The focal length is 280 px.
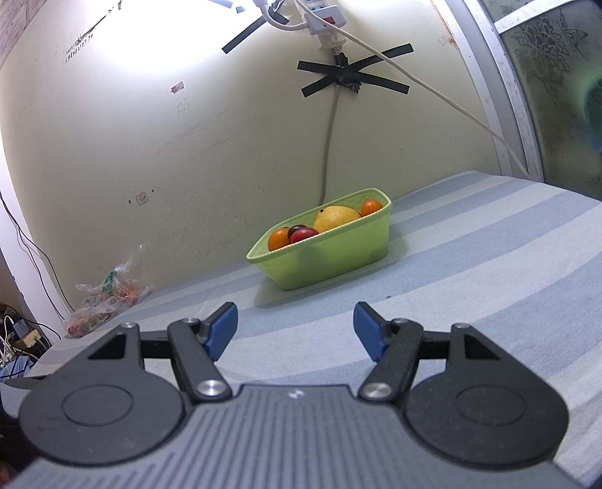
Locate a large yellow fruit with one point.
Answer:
(335, 216)

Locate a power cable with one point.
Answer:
(331,124)

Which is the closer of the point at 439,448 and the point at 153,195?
the point at 439,448

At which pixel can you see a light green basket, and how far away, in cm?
(331, 260), 28.8 cm

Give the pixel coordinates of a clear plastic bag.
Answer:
(105, 300)

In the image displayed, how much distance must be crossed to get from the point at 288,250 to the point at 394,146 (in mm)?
329

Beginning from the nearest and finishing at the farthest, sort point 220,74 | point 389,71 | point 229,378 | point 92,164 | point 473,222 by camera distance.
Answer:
point 229,378 < point 473,222 < point 389,71 < point 220,74 < point 92,164

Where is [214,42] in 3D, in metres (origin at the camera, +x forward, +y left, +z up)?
(0.442, 0.158, 0.398)

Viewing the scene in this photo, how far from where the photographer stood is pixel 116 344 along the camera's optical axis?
0.240 ft

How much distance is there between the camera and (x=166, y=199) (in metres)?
0.562

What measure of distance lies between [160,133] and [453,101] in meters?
0.599

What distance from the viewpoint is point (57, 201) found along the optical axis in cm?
60.4

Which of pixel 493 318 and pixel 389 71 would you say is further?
pixel 389 71

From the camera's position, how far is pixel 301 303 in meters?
0.274

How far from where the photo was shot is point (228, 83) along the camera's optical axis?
1.544 ft

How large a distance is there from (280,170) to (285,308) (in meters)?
0.312

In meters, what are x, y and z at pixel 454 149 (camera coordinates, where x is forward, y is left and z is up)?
(0.459, -0.312, 0.177)

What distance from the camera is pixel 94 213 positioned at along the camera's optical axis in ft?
1.965

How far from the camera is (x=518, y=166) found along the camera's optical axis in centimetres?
40.8

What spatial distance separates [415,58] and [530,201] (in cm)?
35.3

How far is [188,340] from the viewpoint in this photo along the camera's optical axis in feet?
0.251
